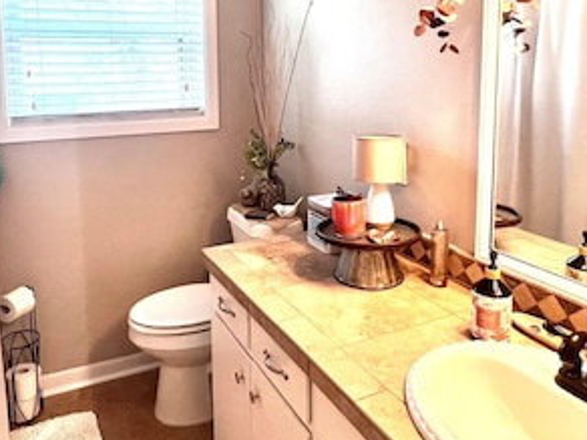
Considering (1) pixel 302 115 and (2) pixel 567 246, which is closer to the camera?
(2) pixel 567 246

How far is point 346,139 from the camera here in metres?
2.04

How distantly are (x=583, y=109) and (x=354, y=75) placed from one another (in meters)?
0.87

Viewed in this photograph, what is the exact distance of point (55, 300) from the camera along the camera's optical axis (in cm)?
241

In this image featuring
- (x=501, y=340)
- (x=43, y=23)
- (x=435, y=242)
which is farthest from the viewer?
(x=43, y=23)

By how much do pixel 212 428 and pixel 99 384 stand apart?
0.65 meters

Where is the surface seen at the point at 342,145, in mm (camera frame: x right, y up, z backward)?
(197, 317, -2066)

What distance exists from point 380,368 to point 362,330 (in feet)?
0.54

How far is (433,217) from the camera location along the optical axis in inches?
66.6

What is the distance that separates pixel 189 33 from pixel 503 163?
5.28 ft

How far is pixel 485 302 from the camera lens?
1.28m

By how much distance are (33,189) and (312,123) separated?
4.19ft

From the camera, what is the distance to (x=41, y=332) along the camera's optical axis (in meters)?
2.42

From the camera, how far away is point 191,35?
235 centimetres

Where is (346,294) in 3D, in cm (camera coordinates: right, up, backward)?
(15, -20, -156)

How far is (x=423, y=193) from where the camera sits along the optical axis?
171 centimetres

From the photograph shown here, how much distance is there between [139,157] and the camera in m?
2.41

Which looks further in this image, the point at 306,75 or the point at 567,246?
the point at 306,75

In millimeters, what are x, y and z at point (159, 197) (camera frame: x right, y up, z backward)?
(-663, 126, -2504)

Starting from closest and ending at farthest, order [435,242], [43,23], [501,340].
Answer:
[501,340] < [435,242] < [43,23]

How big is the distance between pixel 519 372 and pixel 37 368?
2014 mm

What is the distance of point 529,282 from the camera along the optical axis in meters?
1.40
